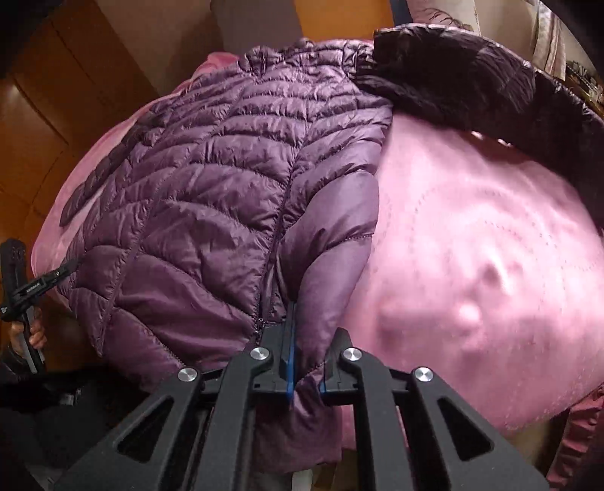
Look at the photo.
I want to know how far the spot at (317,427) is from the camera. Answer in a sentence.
It's roughly 0.077 meters from the lens.

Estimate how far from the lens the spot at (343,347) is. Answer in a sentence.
It's 0.087 meters away.

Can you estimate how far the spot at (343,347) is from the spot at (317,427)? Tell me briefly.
Around 0.038 meters, point to point.

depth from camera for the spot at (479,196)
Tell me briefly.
Depth: 0.170 meters.

